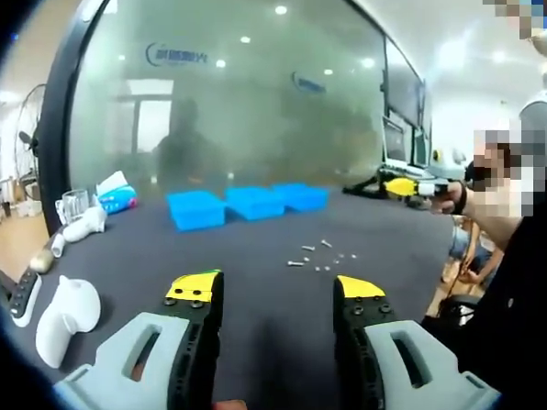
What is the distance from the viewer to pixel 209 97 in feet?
2.02

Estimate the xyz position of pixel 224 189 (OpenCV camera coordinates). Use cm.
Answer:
(-18.4, -5.7, 71.1)

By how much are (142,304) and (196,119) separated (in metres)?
0.61

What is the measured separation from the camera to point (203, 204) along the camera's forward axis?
0.44 metres

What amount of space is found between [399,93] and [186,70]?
0.97 m

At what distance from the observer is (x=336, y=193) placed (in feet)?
2.88

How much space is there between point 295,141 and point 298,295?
2.398 feet

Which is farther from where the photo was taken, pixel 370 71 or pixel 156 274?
pixel 370 71

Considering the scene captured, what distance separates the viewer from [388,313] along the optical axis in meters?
0.07

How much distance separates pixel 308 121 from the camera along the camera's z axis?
86.9cm

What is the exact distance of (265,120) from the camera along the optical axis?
75.2 centimetres

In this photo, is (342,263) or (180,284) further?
(342,263)

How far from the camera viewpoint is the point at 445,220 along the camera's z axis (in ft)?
1.55

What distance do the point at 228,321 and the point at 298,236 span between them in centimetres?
29.3

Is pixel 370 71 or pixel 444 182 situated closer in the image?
pixel 444 182

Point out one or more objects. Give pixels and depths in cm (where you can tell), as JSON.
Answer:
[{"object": "glass cup", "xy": [73, 205]}, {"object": "tissue pack", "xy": [116, 199], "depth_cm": 44.2}, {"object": "remote", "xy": [23, 298]}]

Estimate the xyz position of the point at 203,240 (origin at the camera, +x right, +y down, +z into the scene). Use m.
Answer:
(-0.150, 0.077, 0.393)

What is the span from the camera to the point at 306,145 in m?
0.89
